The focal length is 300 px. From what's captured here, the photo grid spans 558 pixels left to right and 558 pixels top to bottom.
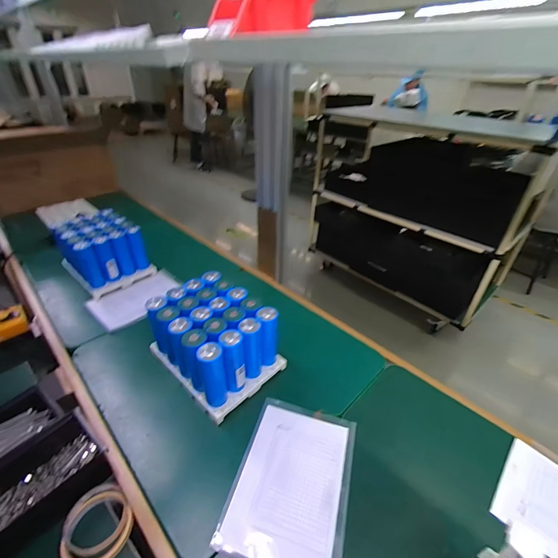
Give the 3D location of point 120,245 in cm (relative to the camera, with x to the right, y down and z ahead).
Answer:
(-42.1, -9.0, 80.7)

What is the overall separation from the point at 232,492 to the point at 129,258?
0.63 metres

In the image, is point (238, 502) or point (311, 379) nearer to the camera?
point (238, 502)

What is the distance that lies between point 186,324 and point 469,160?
244.7 centimetres

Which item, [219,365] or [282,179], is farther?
[282,179]

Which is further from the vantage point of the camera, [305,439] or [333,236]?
[333,236]

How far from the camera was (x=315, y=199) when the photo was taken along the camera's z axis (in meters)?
2.22

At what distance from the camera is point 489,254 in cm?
151.6

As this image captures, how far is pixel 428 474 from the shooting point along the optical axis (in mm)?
483

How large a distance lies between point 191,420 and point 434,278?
1730 mm

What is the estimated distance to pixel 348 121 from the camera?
1826 mm

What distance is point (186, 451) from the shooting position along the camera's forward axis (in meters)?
0.52

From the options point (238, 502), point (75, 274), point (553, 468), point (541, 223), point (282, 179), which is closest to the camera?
point (238, 502)

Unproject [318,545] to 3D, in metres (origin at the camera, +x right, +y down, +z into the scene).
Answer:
(0.052, 0.352, 0.402)

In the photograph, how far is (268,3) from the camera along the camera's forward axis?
409mm

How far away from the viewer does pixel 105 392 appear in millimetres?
602

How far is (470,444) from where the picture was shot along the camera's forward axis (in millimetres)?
524

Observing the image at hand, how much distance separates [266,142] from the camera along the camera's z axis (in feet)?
2.34

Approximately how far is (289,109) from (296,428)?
652 millimetres

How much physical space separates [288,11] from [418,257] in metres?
1.74

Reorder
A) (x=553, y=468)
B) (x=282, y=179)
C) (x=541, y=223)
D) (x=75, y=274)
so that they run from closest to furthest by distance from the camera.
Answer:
1. (x=553, y=468)
2. (x=282, y=179)
3. (x=75, y=274)
4. (x=541, y=223)

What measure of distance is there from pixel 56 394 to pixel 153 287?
39.8 cm

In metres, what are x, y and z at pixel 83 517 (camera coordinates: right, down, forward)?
(-0.291, 0.354, 0.452)
